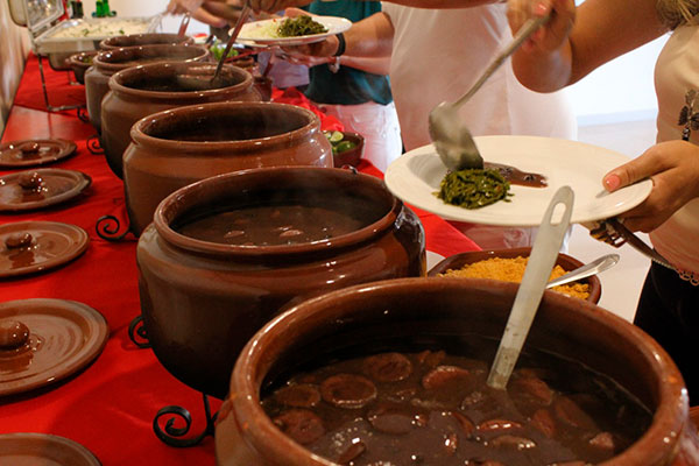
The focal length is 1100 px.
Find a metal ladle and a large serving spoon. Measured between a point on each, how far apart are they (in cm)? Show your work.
Metal ladle: pixel (449, 115), depth ≈ 130.6 cm
Large serving spoon: pixel (531, 287), depth ≈ 85.6 cm
Offset across the image ≈ 18.4 cm
Depth offset = 130.6 − 85.6 = 45.0 cm
Total distance = √(offset across the image² + depth offset²) = √(18.4² + 45.0²) = 48.6 cm
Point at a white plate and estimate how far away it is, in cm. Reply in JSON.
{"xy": [524, 199], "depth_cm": 123.4}
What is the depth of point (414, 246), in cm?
100.8
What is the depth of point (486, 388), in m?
0.877
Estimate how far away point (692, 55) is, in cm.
140.5
